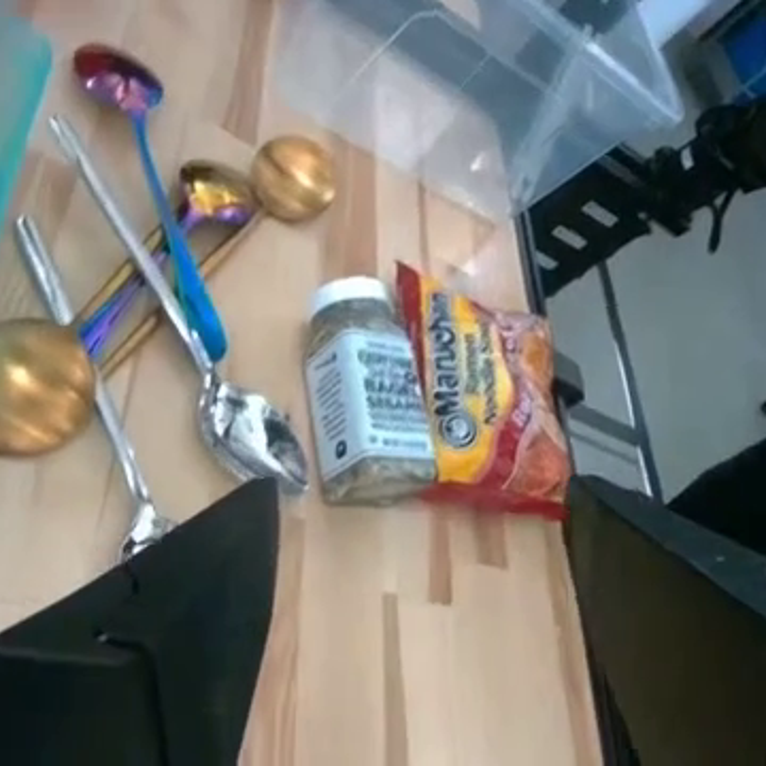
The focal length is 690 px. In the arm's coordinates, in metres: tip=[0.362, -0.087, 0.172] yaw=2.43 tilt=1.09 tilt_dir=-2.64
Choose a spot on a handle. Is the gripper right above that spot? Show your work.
Handle: pixel (64, 135)
Spot straight below the gripper: (97, 712)
Error right in the image ≈ -0.079 m
Error up in the image ≈ 0.236 m
Image right, in the arm's axes = (cos(yaw), sin(yaw)) = (cos(2.43), sin(2.43)) = (-0.757, 0.653)
Image up, in the arm's axes = (-sin(yaw), cos(yaw)) = (-0.653, -0.757)
Move = error right × image right + error up × image up = -0.079 × (-0.757, 0.653) + 0.236 × (-0.653, -0.757) = (-0.094, -0.230) m
Goal = tip + move = (0.362, -0.087) + (-0.094, -0.230) = (0.268, -0.317) m
Distance to move = √((-0.094)² + (-0.230)²) = 0.248 m
Lined up (within 0.02 m)? 0.248 ≥ 0.02, so no
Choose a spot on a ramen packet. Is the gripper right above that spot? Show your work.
Ramen packet: pixel (481, 350)
Spot straight below the gripper: (97, 712)
Error right in the image ≈ 0.153 m
Error up in the image ≈ 0.198 m
Image right, in the arm's axes = (cos(yaw), sin(yaw)) = (cos(2.43), sin(2.43)) = (-0.757, 0.653)
Image up, in the arm's axes = (-sin(yaw), cos(yaw)) = (-0.653, -0.757)
Move = error right × image right + error up × image up = 0.153 × (-0.757, 0.653) + 0.198 × (-0.653, -0.757) = (-0.245, -0.050) m
Goal = tip + move = (0.362, -0.087) + (-0.245, -0.050) = (0.117, -0.137) m
Distance to move = √((-0.245)² + (-0.050)²) = 0.250 m
Lined up (within 0.02 m)? 0.250 ≥ 0.02, so no
